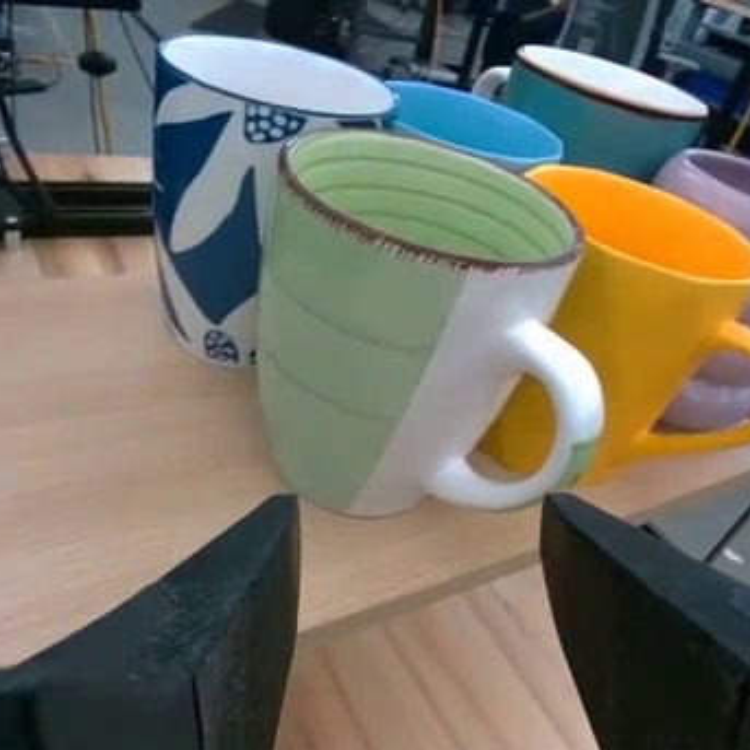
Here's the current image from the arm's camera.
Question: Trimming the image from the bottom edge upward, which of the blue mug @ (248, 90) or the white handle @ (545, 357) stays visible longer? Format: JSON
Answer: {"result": "the blue mug"}

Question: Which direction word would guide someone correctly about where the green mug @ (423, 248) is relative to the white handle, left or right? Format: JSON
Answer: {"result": "left"}

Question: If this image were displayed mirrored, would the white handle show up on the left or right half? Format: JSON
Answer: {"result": "left"}

